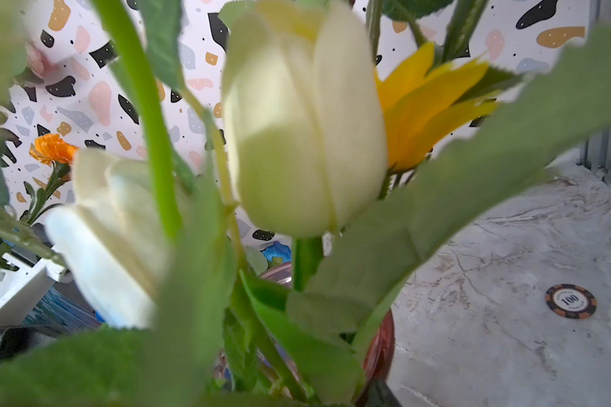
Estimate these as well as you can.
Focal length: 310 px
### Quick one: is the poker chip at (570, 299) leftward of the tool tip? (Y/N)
N

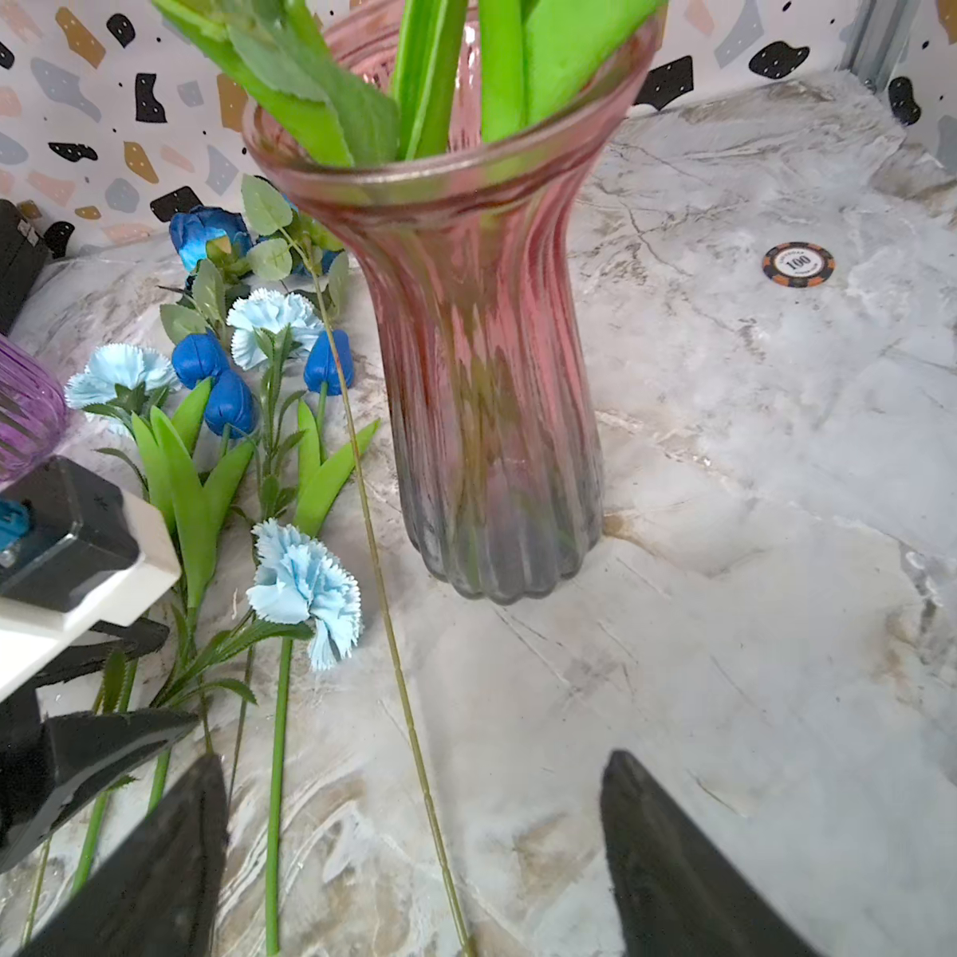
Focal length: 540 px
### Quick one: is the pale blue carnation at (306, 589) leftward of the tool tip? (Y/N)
Y

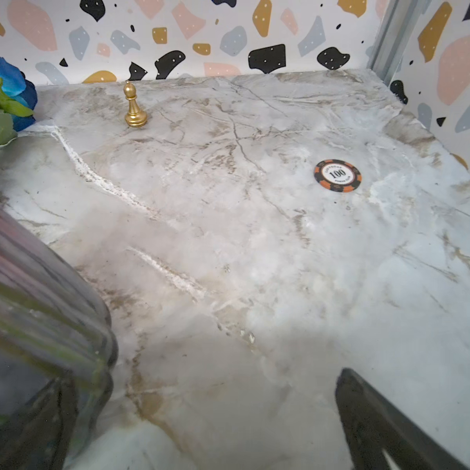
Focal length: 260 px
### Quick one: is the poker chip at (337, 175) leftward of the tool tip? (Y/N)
N

